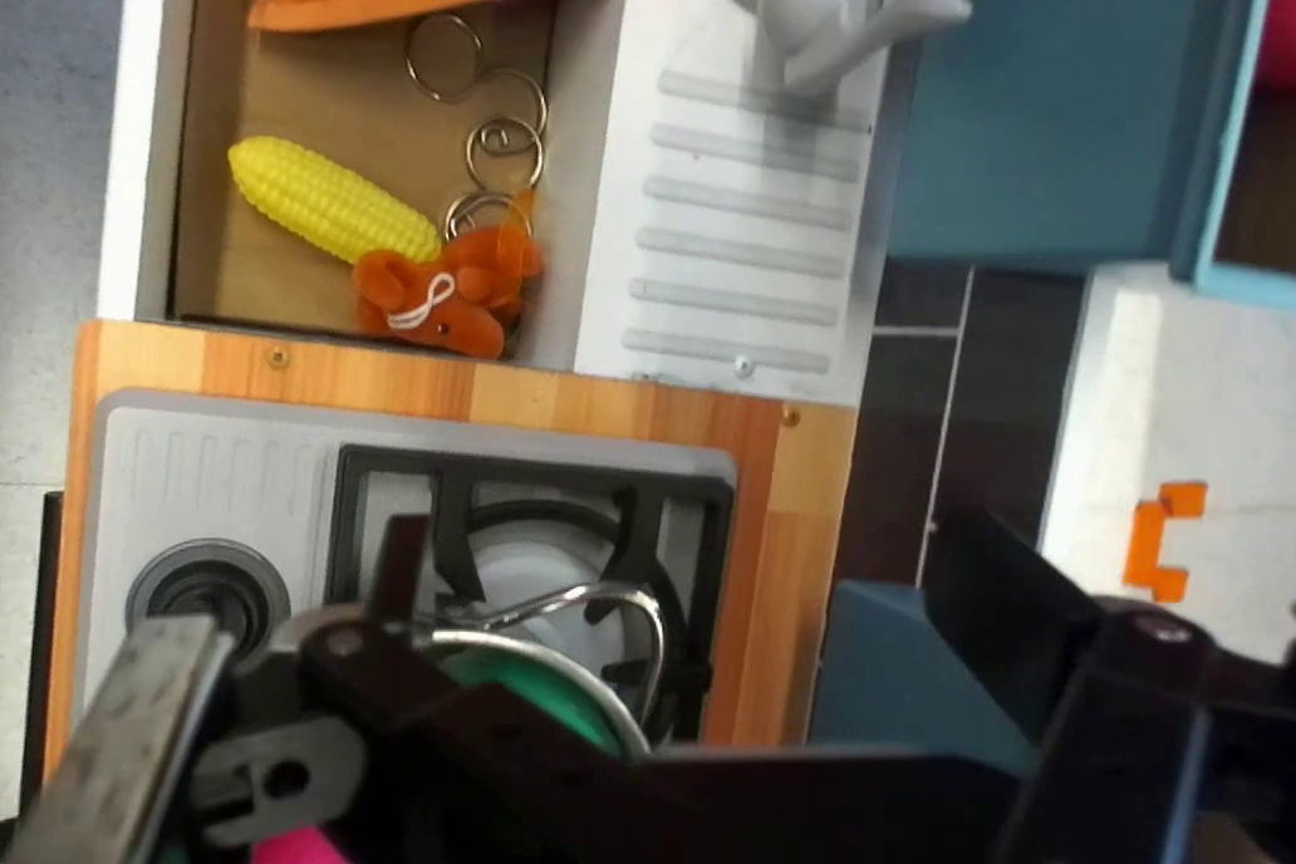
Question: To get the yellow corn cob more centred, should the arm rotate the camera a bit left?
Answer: yes

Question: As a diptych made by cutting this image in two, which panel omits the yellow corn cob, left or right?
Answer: right

